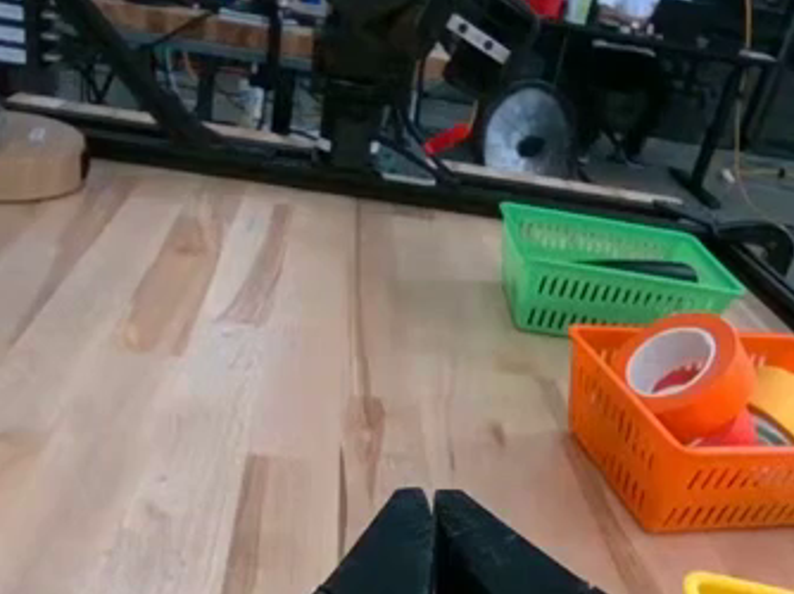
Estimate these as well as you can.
Give me the depth of the tape at pixel <681, 367>. A rough figure will do.
approximately 37cm
Before the grasp: does the tape at pixel <681, 367> fit within a 2cm grip aperture?
no
Tell me the distance from the camera to the orange basket at pixel <688, 488>. A rough figure will do.
approximately 34cm
